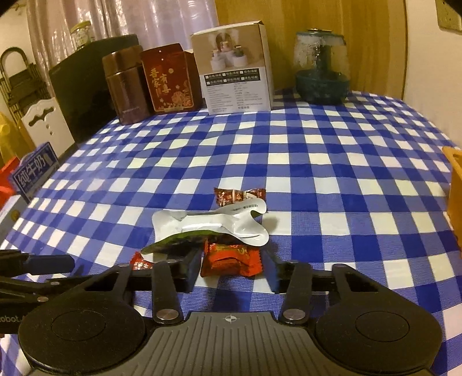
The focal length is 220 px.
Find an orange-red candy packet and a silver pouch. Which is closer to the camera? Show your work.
Orange-red candy packet: at (231, 259), depth ≈ 15.6 cm
Silver pouch: at (214, 224), depth ≈ 17.7 cm
Comparison: 15.6 < 17.7
Closer: orange-red candy packet
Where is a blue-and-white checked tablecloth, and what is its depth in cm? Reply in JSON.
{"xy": [318, 162], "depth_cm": 25.6}
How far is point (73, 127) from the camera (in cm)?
72.2
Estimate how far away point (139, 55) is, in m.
0.40
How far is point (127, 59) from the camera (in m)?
0.39
